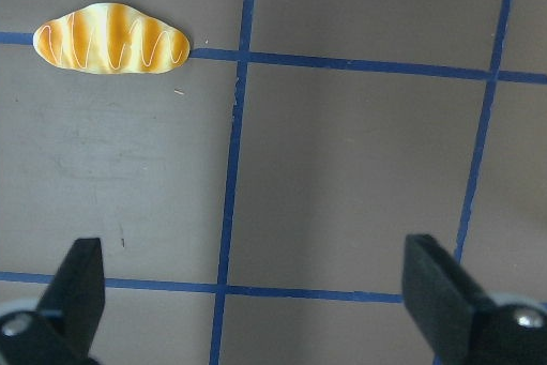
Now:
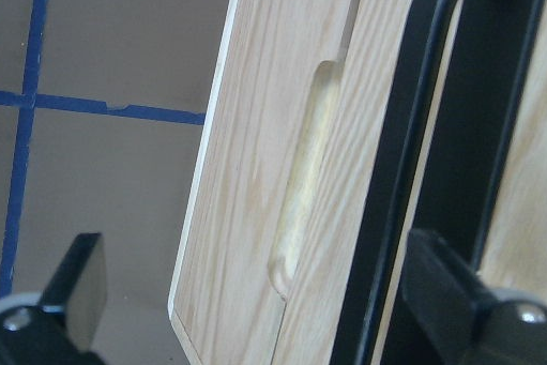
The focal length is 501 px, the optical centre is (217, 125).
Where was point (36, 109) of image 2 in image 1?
[498, 82]
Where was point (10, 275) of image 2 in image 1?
[470, 206]
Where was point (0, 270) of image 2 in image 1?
[464, 202]
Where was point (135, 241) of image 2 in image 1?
out of view
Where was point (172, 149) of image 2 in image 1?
out of view
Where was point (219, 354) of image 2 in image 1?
out of view
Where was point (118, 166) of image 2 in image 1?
out of view
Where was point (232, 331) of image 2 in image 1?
out of view
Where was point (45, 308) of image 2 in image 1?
on the gripper
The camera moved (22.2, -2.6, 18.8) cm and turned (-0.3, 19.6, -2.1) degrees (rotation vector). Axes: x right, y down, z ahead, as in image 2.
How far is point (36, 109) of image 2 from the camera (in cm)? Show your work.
Same point in image 1: (498, 82)
Lens distortion: small
Corrected for the turn = (498, 82) rotated by (0.3, -19.6, 2.1) degrees = (304, 91)
Disparity in x = 304 - 36 = 268 px
Pixels from centre = 304 - 217 = 87 px
Depth = (focal length * move right - pixels from centre * move ahead) / disparity = (501 * 22.2 - 87 * 18.8) / 268 = (11122.2 - 1635.6) / 268 = 9486.6 / 268 = 35.4 cm
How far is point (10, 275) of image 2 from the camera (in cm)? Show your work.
Same point in image 1: (470, 206)
Lens distortion: small
Corrected for the turn = (470, 206) rotated by (0.3, -19.6, 2.1) degrees = (277, 201)
Disparity in x = 277 - 10 = 267 px
Pixels from centre = 277 - 217 = 60 px
Depth = (focal length * move right - pixels from centre * move ahead) / disparity = (501 * 22.2 - 60 * 18.8) / 267 = (11122.2 - 1128) / 267 = 9994.2 / 267 = 37.4 cm
